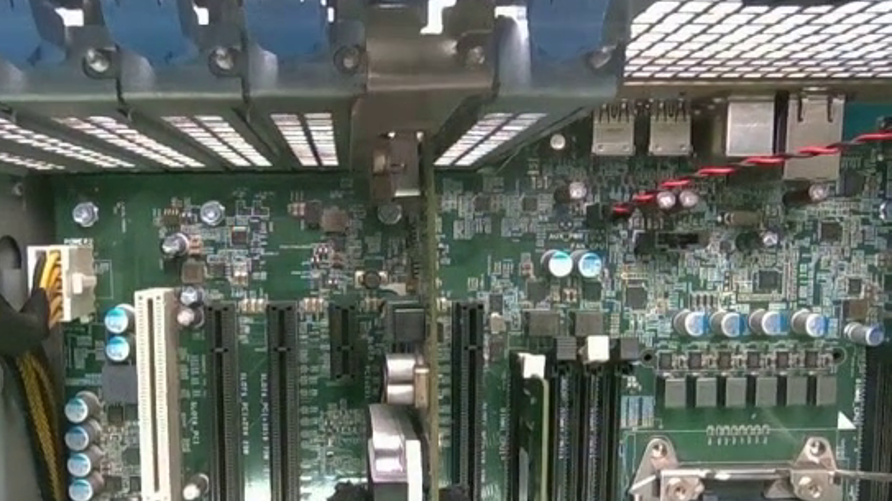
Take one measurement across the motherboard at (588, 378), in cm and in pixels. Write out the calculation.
True size ≈ 28.0 cm
Opposite edges: (65, 342), (875, 398)
Apparent size = √((875 - 65)² + (398 - 342)²) = 812 px
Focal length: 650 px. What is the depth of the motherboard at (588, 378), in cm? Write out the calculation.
Depth = focal length · true size / apparent size = 650 · 28.0 / 812 = 22.4 cm
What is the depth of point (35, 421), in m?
0.21
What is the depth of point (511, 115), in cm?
12.4
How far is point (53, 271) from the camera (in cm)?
19.1
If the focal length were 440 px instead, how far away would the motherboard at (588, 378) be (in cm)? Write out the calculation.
Depth = focal length · true size / apparent size = 440 · 28.0 / 812 = 15.2 cm
